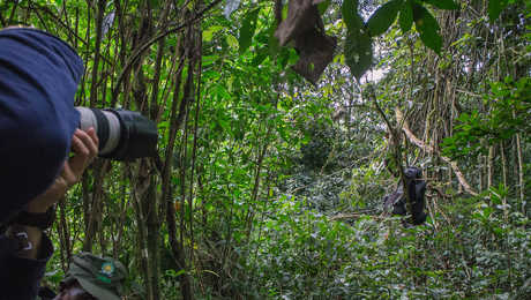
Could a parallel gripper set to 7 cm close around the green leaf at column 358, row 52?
yep

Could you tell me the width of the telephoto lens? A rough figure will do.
12 cm

